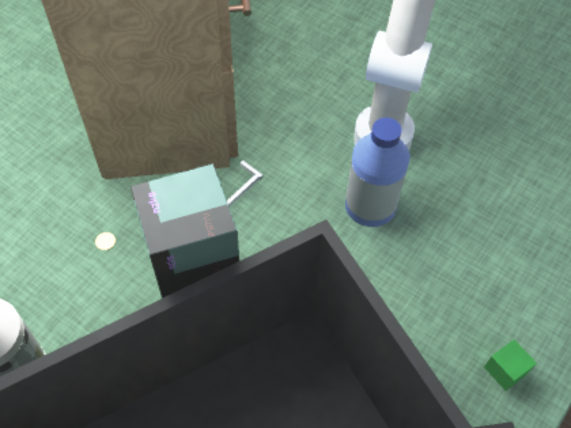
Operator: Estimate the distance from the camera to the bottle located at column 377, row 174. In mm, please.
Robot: About 794 mm from the camera.
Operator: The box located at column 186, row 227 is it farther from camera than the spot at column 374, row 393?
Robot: no
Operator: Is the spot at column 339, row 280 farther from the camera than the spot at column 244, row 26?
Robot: no
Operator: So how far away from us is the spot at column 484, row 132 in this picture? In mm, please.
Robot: The depth is 958 mm.
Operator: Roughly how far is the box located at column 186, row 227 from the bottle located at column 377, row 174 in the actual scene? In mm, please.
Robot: About 254 mm.
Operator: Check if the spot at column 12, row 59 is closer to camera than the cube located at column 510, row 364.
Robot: no
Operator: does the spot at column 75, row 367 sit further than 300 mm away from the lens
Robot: yes
